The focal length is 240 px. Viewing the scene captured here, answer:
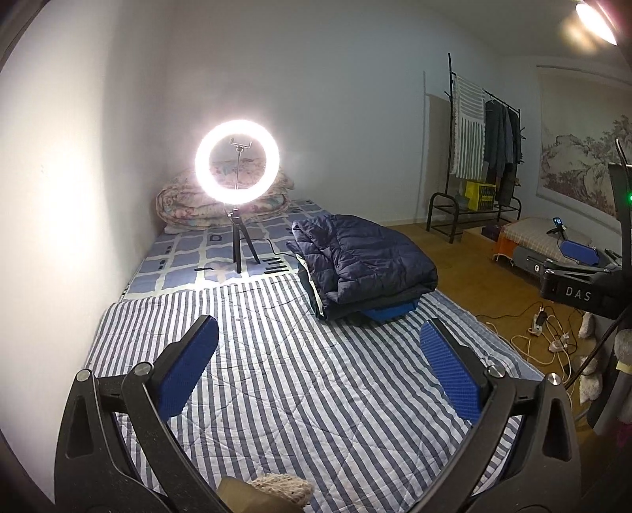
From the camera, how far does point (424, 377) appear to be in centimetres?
38.3

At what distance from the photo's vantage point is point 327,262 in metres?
0.534

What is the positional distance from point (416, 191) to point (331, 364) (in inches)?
82.80

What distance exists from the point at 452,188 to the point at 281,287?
209.0 cm

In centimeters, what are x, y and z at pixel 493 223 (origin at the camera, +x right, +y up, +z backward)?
(198.3, 30.9, -219.3)

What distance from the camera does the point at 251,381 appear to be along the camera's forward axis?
37.5 centimetres

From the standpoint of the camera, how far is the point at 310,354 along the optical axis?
451 millimetres

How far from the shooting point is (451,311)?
22.60 inches

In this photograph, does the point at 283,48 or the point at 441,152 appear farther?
the point at 441,152

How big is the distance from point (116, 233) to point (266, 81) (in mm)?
1358

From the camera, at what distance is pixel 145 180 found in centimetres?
87.7

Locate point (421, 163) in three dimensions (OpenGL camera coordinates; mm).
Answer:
(980, 823, -2039)

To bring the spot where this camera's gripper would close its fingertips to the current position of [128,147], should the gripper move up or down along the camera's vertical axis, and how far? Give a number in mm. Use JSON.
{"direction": "up", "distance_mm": 437}

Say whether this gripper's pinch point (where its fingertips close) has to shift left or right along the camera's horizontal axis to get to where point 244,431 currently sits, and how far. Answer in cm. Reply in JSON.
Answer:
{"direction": "left", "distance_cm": 11.2}

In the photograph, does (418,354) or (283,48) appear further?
(283,48)

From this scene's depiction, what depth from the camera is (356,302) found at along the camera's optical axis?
0.461 meters

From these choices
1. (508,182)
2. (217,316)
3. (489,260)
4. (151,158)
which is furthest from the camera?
(508,182)

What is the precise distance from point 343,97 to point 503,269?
1.761 metres

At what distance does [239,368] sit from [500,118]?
261.3 cm

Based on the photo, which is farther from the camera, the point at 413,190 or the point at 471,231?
the point at 413,190

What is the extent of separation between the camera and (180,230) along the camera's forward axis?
1100 millimetres

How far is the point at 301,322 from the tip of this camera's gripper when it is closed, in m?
0.437

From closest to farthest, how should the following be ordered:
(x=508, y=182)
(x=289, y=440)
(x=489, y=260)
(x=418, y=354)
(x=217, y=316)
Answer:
(x=289, y=440) → (x=418, y=354) → (x=217, y=316) → (x=489, y=260) → (x=508, y=182)

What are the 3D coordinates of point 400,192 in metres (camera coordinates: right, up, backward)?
(0.759, 0.534, -2.091)

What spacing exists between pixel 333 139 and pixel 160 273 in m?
1.486

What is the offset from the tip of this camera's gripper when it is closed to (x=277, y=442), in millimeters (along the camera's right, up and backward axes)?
(-60, -251, -142)

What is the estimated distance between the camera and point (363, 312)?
48.1 centimetres
